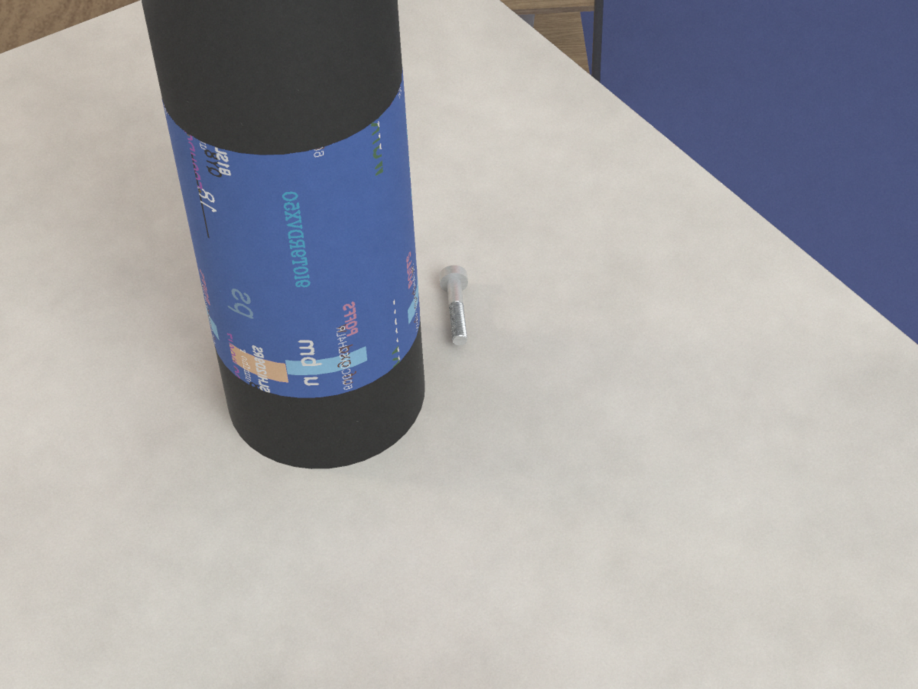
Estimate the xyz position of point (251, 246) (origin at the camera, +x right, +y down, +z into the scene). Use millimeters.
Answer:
(-66, -31, 500)

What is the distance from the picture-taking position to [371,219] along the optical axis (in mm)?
503

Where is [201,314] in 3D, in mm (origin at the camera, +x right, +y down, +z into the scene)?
(-104, -12, 636)

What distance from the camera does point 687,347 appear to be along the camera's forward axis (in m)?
0.615

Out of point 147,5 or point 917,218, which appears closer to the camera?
point 147,5

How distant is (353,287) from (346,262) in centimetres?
1.2

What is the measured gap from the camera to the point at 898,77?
205.8 centimetres

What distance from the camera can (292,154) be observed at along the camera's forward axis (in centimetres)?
47.0

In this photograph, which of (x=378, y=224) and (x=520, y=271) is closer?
(x=378, y=224)

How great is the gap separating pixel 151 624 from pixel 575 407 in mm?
176

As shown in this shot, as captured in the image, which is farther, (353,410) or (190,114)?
(353,410)

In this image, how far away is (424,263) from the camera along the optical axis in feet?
2.139

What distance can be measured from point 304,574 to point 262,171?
0.151 meters

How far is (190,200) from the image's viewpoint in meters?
0.506

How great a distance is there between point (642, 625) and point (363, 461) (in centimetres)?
12.1

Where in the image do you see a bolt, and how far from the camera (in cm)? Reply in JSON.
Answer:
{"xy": [454, 288], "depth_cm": 62.9}

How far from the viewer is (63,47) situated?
76.3 centimetres

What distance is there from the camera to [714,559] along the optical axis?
1.794 feet
